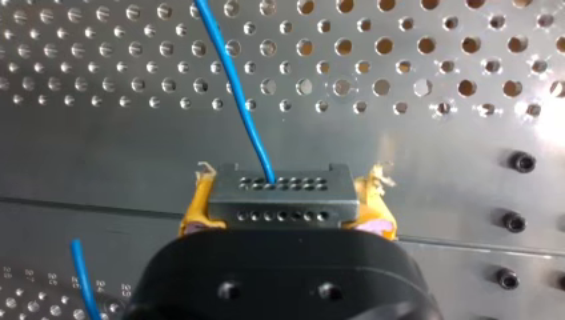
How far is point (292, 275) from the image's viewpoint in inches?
2.99

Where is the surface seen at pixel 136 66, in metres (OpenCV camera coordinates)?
(-0.085, -0.058, 0.236)

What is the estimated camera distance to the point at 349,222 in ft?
0.386

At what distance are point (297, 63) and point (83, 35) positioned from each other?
0.435ft

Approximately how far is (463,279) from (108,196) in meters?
0.218

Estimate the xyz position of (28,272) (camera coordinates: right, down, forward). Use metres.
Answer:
(-0.184, 0.079, 0.290)

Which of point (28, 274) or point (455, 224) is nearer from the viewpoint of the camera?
point (455, 224)

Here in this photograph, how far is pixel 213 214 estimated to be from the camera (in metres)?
0.118

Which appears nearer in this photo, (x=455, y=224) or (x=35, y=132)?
(x=455, y=224)

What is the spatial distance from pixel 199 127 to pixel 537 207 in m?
0.184

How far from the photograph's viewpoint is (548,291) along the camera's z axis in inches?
8.02

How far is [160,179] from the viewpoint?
248 mm

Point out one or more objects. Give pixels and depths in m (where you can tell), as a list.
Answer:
- perforated table (413, 52): 0.197 m
- dark grey connector (280, 194): 0.117 m
- blue cable (240, 100)

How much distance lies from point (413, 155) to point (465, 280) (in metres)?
0.073

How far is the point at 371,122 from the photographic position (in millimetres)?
209

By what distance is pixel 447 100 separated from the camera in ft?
0.650

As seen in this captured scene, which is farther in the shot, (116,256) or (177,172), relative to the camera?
(116,256)

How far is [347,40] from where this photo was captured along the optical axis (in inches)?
8.09
